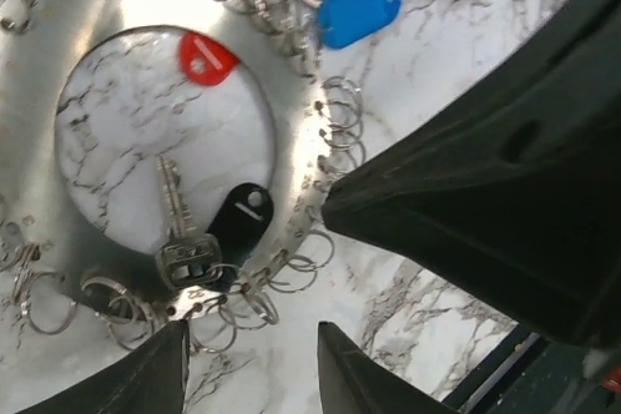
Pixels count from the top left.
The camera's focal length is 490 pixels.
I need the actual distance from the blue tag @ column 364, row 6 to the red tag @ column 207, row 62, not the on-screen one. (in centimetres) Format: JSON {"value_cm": 7.8}
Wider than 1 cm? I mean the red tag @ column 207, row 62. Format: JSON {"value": true}
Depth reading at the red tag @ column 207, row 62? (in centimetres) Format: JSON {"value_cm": 19.0}
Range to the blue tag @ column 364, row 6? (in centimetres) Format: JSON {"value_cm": 21.4}
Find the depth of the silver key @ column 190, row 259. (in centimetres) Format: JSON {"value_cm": 19.7}
